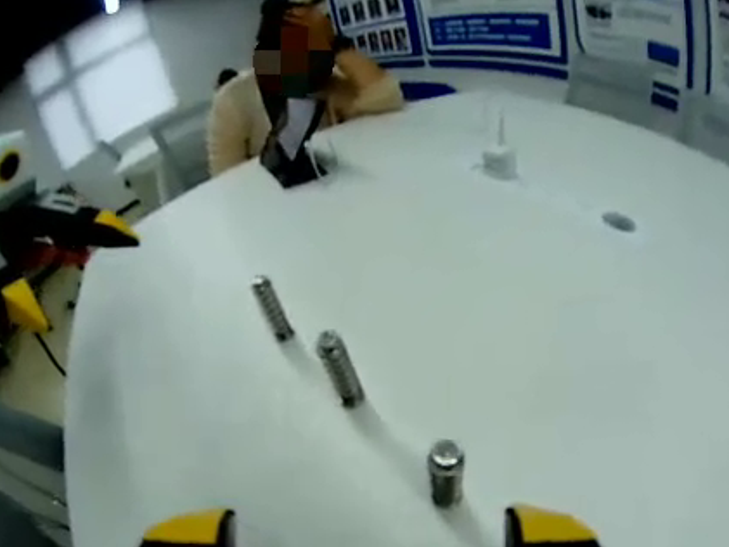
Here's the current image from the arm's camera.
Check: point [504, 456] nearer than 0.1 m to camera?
no
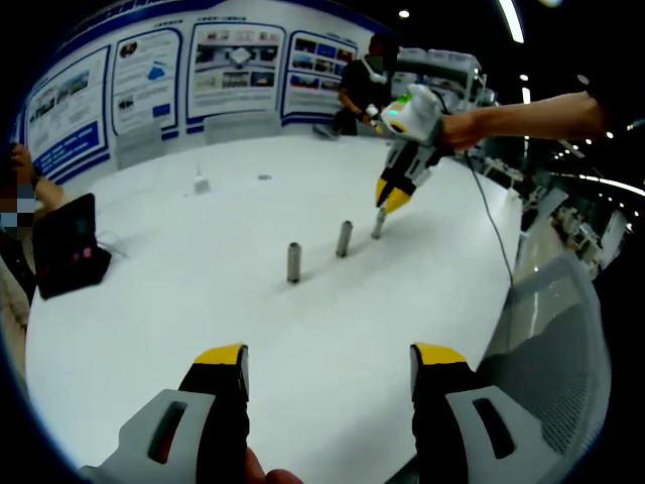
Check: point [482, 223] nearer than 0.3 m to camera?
no
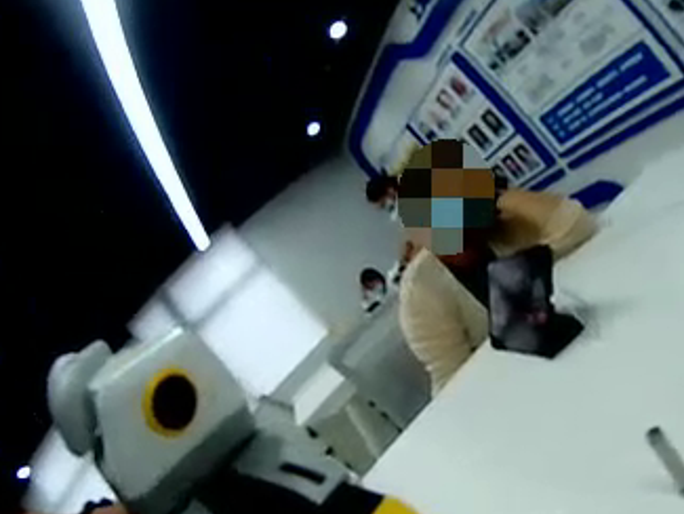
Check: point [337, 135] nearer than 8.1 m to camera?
yes
